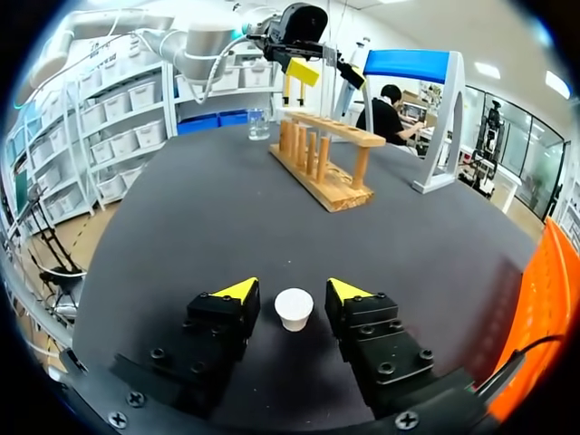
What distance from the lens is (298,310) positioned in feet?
0.308

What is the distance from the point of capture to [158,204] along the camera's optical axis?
0.224 m

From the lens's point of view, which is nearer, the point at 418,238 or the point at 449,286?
the point at 449,286

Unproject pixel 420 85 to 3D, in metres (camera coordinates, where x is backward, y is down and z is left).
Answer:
(-2.795, -2.751, -2.750)

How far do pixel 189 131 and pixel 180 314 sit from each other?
6.026ft

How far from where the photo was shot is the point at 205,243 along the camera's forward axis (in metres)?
0.170

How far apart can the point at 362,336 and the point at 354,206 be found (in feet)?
0.579

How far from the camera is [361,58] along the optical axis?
2.160 m

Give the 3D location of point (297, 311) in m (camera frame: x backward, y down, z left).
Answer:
(-0.094, 0.054, -0.002)

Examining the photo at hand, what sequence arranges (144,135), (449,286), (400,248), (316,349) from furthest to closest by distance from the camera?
(144,135)
(400,248)
(449,286)
(316,349)

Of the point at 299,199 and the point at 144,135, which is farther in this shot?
the point at 144,135

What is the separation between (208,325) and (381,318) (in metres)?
0.080

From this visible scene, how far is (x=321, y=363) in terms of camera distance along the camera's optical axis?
8.7 centimetres

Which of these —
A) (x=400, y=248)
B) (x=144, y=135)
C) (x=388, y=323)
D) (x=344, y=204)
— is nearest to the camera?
(x=388, y=323)

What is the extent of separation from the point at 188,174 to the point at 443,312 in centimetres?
40.1

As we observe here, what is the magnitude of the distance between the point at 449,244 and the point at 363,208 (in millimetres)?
120

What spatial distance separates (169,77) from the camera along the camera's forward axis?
3.749 feet

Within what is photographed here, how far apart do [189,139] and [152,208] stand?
44.4 centimetres

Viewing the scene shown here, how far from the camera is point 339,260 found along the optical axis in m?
0.158

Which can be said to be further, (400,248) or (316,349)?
(400,248)

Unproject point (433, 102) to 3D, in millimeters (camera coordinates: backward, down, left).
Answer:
(-3168, -2673, -3427)

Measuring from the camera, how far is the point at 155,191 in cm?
25.3

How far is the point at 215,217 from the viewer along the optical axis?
8.07 inches
